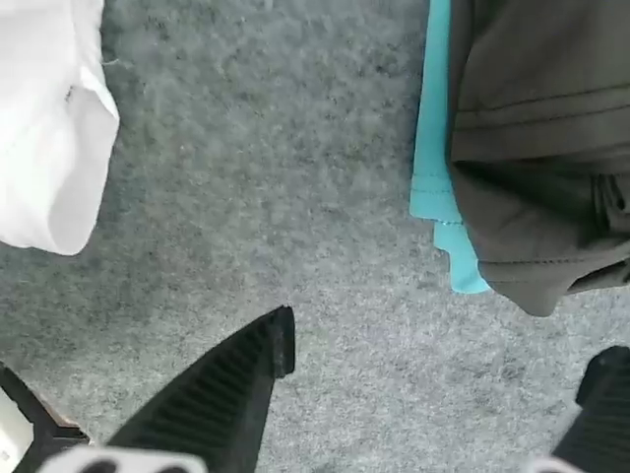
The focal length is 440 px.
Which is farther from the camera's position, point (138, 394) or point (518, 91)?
point (138, 394)

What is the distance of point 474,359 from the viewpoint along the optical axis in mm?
237

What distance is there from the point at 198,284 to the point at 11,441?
11.4cm

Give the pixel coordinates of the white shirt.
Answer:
(44, 118)

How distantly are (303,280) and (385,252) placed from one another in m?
0.041

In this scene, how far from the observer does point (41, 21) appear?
15.4cm

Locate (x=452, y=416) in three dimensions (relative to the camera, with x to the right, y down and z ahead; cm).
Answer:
(7.2, 10.0, 24.9)

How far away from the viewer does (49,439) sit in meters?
0.217

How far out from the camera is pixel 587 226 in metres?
0.167

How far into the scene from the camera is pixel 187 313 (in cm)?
20.6

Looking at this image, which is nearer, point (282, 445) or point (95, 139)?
point (95, 139)

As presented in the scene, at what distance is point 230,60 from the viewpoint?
17.2 centimetres

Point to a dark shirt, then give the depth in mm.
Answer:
[536, 148], 159 mm

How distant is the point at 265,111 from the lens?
0.180 meters

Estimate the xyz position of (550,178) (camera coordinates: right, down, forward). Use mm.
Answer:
(85, -22, 168)

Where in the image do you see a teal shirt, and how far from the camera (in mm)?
[435, 159], 183 mm

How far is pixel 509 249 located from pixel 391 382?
0.103 meters

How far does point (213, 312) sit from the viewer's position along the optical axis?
20.8 cm

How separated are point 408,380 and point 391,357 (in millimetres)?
18
